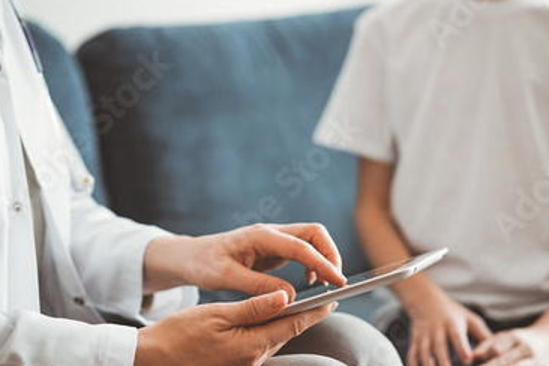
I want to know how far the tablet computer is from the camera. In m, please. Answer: 1.23 meters.
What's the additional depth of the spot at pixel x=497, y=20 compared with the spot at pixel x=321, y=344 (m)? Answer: 0.34 meters.
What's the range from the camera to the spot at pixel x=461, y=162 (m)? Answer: 1.77 meters.
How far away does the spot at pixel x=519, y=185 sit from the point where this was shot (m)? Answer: 1.74 meters.
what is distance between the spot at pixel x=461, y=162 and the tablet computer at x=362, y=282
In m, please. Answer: 0.58 meters.
